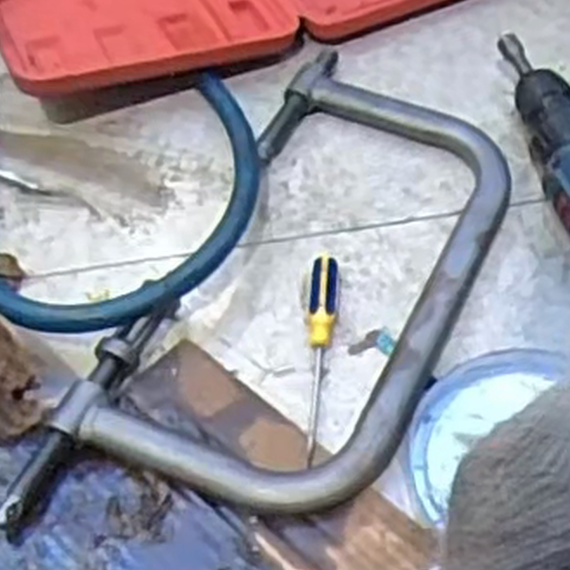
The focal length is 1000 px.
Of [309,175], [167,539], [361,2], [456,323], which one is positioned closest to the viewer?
[167,539]

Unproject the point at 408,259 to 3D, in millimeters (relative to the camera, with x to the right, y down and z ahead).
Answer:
(73, -15, 590)

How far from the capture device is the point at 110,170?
0.645 metres

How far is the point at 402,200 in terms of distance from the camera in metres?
0.617

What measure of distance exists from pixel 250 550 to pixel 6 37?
367mm

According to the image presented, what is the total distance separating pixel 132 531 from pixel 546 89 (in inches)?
13.93

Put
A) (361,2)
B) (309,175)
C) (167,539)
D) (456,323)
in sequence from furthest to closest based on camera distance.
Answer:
(361,2)
(309,175)
(456,323)
(167,539)

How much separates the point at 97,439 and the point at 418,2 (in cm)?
39.8

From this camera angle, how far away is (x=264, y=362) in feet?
1.814

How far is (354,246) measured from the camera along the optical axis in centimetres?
59.9

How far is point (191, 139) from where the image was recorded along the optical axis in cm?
65.7

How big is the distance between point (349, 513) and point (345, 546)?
0.017m

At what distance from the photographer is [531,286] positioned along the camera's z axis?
0.573 m

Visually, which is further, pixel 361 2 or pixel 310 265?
pixel 361 2

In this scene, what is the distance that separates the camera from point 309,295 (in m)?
0.577

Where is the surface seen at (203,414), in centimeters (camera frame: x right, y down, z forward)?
(-4.2, 6.8, 53.1)

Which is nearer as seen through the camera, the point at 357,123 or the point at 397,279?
the point at 397,279

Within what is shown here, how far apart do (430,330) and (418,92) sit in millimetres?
206

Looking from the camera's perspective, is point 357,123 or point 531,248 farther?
point 357,123

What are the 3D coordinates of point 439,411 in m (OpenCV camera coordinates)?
(0.080, 0.066, 0.519)

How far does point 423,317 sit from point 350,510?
11.1 cm

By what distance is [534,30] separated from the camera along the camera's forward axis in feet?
2.323

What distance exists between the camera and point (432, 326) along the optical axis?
1.757 feet
